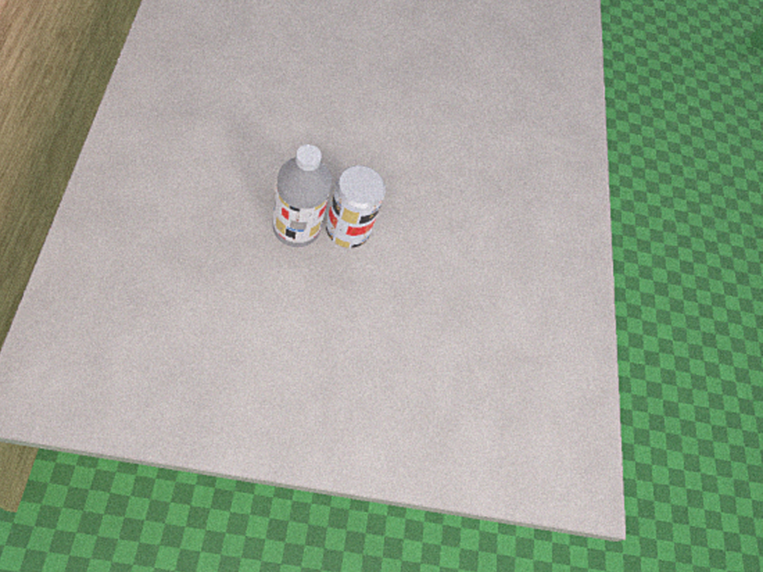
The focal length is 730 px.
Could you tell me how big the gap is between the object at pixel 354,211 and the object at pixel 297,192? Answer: 0.6 cm.
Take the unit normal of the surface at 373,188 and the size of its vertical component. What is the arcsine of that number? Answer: 89°.
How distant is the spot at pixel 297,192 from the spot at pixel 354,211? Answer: 8.2 cm.
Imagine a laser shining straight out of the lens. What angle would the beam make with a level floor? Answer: 64°.
